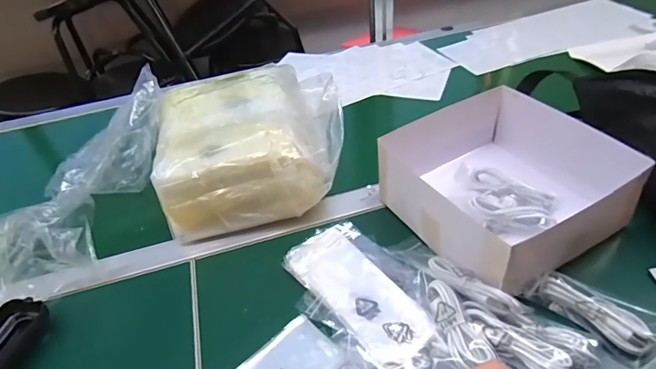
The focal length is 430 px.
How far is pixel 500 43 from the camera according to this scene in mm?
838

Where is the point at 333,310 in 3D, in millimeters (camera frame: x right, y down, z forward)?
(5, 126, 434)

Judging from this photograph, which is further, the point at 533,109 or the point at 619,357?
the point at 533,109

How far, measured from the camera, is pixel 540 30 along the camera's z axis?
851mm

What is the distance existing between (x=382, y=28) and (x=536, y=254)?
25.66 inches

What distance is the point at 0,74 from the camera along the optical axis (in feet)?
6.74

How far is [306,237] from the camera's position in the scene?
1.686 ft

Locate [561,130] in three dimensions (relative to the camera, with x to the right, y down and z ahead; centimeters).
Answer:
(27.8, -6.5, 51.6)

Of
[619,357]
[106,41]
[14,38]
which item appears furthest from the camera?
[14,38]

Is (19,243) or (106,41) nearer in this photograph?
(19,243)

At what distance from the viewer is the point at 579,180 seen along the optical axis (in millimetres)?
527

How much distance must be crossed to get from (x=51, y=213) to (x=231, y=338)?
0.891 ft

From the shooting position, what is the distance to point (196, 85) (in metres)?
0.62

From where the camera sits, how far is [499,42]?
0.84 metres

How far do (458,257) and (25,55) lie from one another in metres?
2.40

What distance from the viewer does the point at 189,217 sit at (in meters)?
0.51

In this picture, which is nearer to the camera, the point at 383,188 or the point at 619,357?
the point at 619,357

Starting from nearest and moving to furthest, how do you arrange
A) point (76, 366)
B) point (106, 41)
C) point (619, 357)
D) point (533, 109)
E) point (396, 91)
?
point (619, 357), point (76, 366), point (533, 109), point (396, 91), point (106, 41)

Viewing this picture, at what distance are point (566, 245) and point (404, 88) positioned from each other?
424 mm

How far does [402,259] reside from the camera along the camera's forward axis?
46.5 cm

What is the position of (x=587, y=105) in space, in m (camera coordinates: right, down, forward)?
(0.349, -0.105, 0.582)

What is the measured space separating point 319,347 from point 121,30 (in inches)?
65.65

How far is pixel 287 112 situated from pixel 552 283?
34.5 cm
